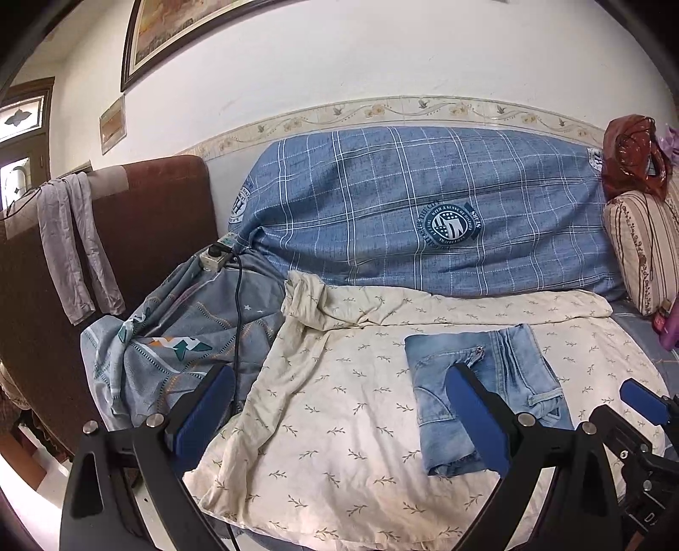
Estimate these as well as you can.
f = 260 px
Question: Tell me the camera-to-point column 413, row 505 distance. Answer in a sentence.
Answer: Along the camera's viewing axis, point column 413, row 505 is 20.9 cm out.

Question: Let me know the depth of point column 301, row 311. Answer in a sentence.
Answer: The depth of point column 301, row 311 is 49.5 cm.

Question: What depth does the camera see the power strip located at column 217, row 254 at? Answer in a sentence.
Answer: The camera sees the power strip located at column 217, row 254 at a depth of 61.3 cm.

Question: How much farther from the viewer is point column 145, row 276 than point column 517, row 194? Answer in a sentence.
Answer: From the camera, point column 145, row 276 is more distant than point column 517, row 194 by 13.2 cm.

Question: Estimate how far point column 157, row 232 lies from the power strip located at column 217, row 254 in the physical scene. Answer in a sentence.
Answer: The straight-line distance between the power strip located at column 217, row 254 and point column 157, row 232 is 32.0 cm.

